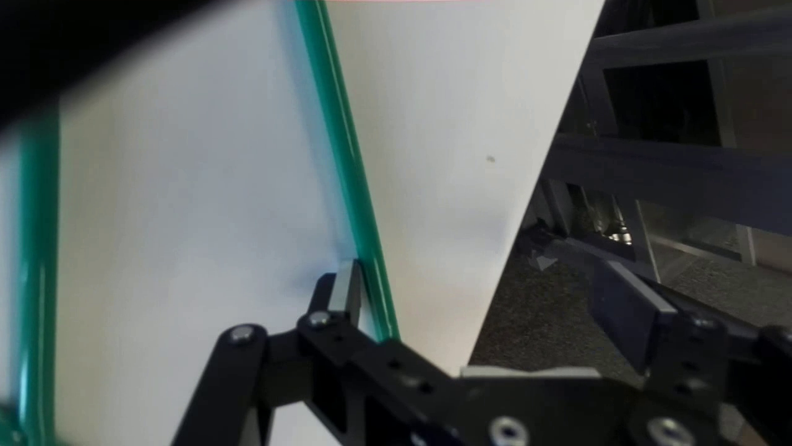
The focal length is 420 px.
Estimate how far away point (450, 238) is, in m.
0.166
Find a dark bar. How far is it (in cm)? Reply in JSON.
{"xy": [752, 33], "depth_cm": 37.8}
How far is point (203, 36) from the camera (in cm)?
12.4
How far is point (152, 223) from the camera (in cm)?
13.2
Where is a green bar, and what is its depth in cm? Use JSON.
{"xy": [334, 79], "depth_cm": 13.5}
